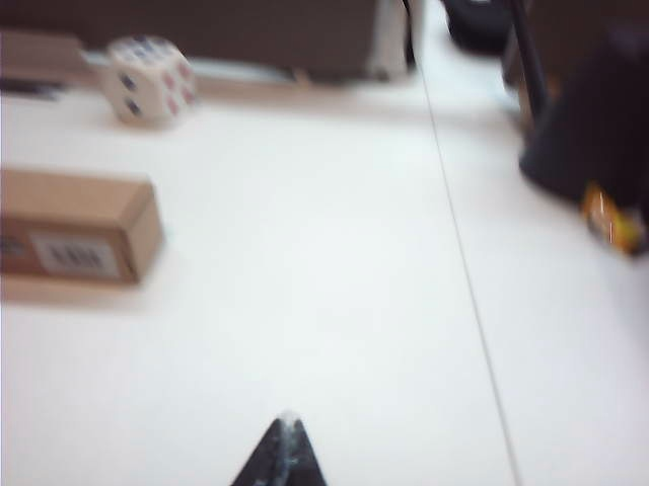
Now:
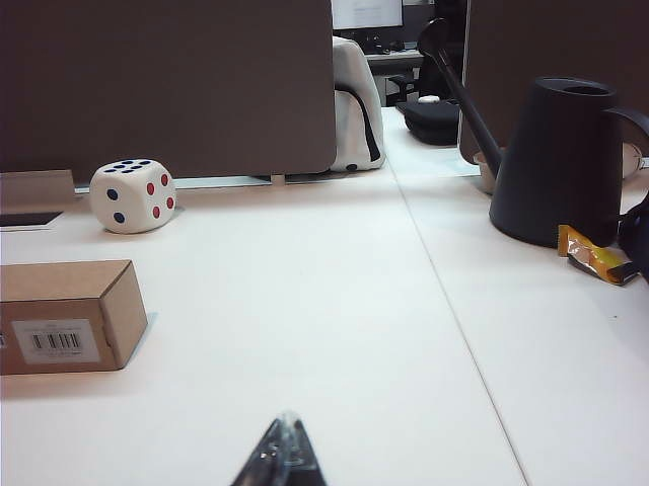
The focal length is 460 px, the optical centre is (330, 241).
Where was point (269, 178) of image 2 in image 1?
[292, 74]
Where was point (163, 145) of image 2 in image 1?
[181, 21]
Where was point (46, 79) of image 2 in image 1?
out of view
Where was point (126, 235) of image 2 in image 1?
[140, 127]
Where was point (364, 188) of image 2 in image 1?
[392, 104]
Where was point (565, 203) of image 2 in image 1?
[604, 167]
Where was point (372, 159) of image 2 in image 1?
[405, 67]
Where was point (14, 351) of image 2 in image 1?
[31, 259]
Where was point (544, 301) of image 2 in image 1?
[558, 271]
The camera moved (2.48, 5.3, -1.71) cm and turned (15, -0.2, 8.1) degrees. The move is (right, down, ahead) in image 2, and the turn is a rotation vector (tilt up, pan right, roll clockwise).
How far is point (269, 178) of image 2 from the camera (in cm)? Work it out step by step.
In image 1: (292, 74)
Lens distortion: small
Without the rotation = (292, 74) rotated by (-15, 0.2, -8.1) degrees = (282, 207)
Parallax in y = 207 − 178 = 29 px
Pixels from centre = 207 − 241 = -34 px
Depth = (focal length × move down − pixels from centre × move ahead) / parallax = (460 × 5.3 − (-34) × (-1.71)) / 29 = (2438 − 58.14) / 29 = 2379.86 / 29 = 82.1 cm
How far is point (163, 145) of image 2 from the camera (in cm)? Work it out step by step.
In image 1: (181, 21)
Lens distortion: small
Without the rotation = (181, 21) rotated by (-15, 0.2, -8.1) degrees = (175, 176)
Parallax in y = 176 − 145 = 31 px
Pixels from centre = 176 − 241 = -65 px
Depth = (focal length × move down − pixels from centre × move ahead) / parallax = (460 × 5.3 − (-65) × (-1.71)) / 31 = (2438 − 111.15) / 31 = 2326.85 / 31 = 75.1 cm
